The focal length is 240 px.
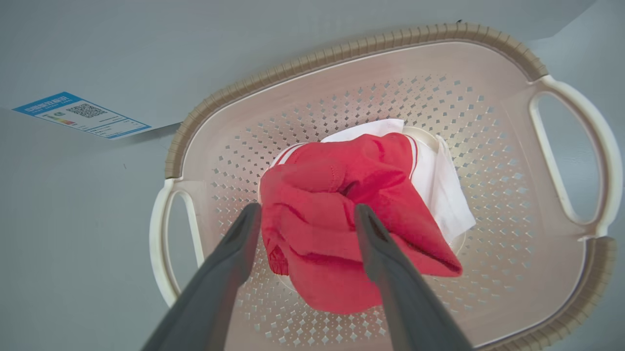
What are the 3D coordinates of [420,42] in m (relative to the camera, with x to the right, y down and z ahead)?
(0.077, -0.106, 0.167)

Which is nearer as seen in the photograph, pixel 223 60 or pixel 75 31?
pixel 75 31

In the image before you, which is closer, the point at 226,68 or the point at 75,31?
the point at 75,31

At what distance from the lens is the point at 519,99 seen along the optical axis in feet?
0.52

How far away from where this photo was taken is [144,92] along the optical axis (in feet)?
0.68

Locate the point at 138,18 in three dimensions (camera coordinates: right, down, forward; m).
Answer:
(-0.113, -0.113, 0.148)

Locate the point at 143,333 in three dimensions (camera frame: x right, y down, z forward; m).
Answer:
(-0.189, 0.161, 0.260)

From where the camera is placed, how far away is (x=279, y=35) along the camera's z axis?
0.610 ft

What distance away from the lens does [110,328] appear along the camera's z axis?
0.26m

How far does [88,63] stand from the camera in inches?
6.30

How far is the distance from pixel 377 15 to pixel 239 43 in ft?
0.35

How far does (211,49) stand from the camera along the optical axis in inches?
7.41

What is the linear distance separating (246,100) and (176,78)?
7.6 cm

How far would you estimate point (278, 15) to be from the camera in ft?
0.55

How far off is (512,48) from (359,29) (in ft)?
0.34

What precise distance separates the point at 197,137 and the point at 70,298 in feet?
0.84

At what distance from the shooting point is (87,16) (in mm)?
135

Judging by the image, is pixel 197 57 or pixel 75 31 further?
pixel 197 57

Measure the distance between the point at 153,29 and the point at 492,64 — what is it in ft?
0.77

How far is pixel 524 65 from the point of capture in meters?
0.15

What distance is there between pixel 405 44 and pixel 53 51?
235 mm
